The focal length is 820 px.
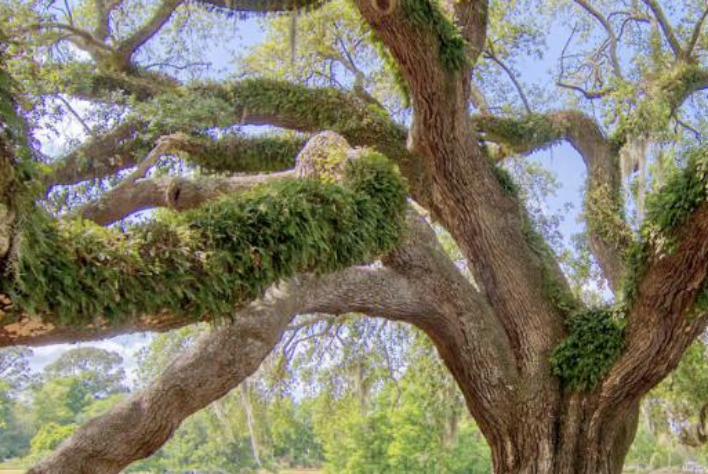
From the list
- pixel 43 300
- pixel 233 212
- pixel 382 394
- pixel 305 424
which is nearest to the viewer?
pixel 43 300

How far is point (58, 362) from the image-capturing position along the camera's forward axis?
152ft

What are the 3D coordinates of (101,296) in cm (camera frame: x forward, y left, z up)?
(539, 143, -37)

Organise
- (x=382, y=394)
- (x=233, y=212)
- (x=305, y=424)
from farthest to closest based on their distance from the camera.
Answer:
1. (x=305, y=424)
2. (x=382, y=394)
3. (x=233, y=212)

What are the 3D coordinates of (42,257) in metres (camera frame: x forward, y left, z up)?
(5.09, 1.65, -0.13)

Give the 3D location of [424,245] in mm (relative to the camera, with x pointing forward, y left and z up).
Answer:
(8965, -800, -100)

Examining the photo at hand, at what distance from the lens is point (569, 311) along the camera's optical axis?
9.37 meters

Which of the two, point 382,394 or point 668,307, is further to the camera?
point 382,394

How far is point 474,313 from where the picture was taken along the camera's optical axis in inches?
357

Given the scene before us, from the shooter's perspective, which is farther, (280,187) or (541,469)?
(541,469)

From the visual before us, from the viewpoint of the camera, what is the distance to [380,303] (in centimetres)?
848

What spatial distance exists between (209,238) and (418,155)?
3.91 metres

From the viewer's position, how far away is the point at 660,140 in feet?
34.2

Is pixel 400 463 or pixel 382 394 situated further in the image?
pixel 400 463

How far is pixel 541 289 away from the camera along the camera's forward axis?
9.40m

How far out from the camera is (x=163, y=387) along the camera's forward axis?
296 inches

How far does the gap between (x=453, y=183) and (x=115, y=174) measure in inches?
152

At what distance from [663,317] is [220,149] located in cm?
523

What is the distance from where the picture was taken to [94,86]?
10.2 m

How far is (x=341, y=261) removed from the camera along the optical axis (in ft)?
23.0

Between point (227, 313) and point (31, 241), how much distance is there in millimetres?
1426

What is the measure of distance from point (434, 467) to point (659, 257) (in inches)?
1640

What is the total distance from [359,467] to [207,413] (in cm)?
3455
